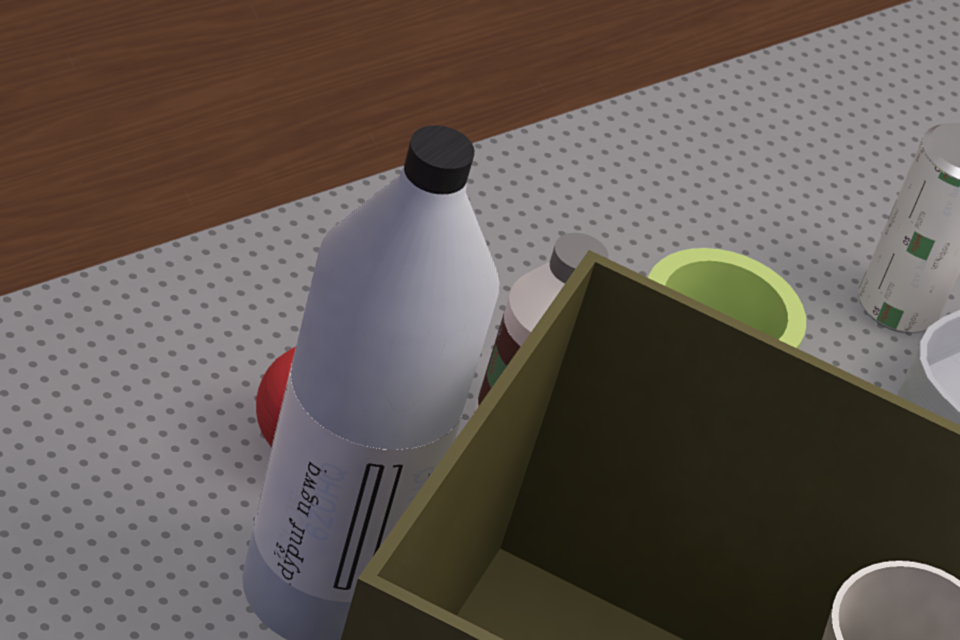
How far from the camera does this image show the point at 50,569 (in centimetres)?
143.0

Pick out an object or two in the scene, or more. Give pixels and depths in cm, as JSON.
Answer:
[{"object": "bottle", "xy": [371, 386], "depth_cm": 129.9}]

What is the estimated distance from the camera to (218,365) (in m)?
1.56

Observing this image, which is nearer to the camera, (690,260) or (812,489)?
(812,489)

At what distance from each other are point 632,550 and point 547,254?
0.28 m

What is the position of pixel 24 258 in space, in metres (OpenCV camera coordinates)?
(-0.438, -0.059, 2.644)

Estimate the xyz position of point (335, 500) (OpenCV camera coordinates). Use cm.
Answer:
(-7.1, 8.9, 135.4)

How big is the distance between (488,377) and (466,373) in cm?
22.9

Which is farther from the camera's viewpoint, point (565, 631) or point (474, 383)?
point (474, 383)

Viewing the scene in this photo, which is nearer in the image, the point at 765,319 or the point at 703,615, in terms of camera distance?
the point at 703,615

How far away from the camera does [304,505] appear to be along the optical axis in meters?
1.37

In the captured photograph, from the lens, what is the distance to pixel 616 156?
177.7 cm

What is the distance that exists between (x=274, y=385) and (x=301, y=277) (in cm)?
15.5

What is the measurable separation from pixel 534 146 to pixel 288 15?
4.204 ft

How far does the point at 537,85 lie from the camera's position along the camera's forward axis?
3.01 metres

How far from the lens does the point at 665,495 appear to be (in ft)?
4.69

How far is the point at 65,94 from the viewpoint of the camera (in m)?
2.83

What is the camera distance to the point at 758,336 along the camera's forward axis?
4.413ft
